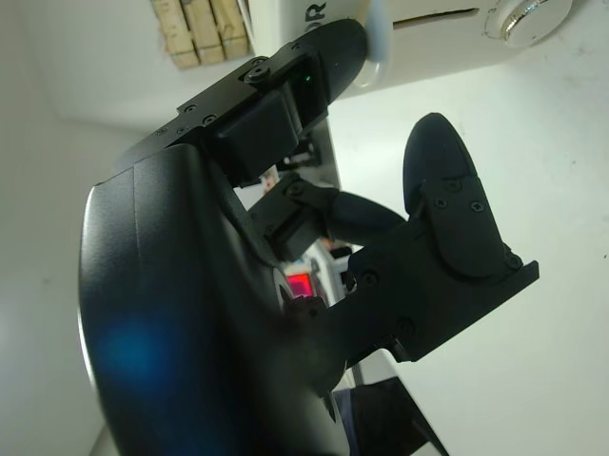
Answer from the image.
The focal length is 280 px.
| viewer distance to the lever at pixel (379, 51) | 9.8 cm |
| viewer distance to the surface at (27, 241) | 241.2 cm |
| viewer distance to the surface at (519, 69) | 18.1 cm |
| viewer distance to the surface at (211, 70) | 315.7 cm |
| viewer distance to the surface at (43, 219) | 252.2 cm |
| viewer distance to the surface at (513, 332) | 25.7 cm |
